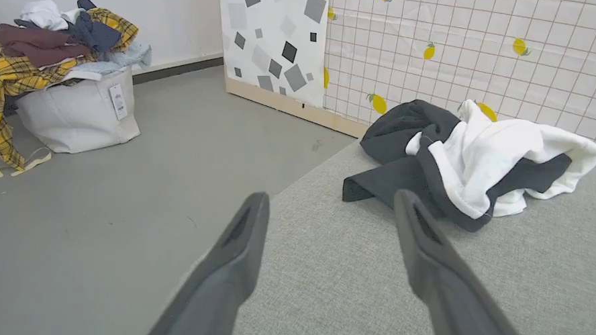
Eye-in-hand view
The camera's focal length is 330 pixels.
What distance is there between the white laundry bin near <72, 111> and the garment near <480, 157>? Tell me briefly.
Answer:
approx 47.9 in
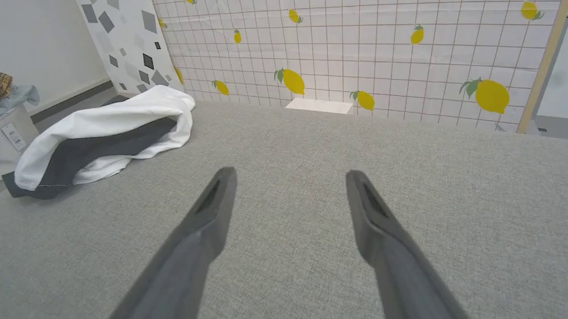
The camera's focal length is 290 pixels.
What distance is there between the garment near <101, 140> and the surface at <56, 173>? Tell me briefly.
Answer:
approx 2.4 in
